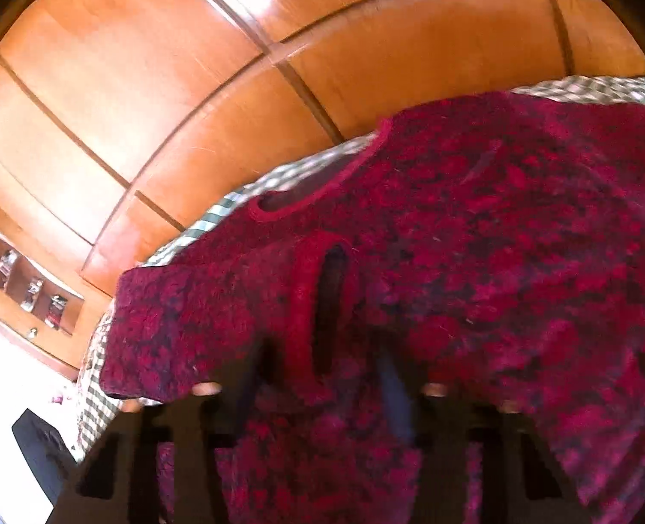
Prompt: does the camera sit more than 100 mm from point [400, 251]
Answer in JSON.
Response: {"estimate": true}

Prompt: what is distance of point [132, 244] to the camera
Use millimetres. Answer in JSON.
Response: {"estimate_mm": 524}

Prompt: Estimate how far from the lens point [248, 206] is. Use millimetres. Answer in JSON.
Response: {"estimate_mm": 259}

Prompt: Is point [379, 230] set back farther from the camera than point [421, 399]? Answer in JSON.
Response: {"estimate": true}

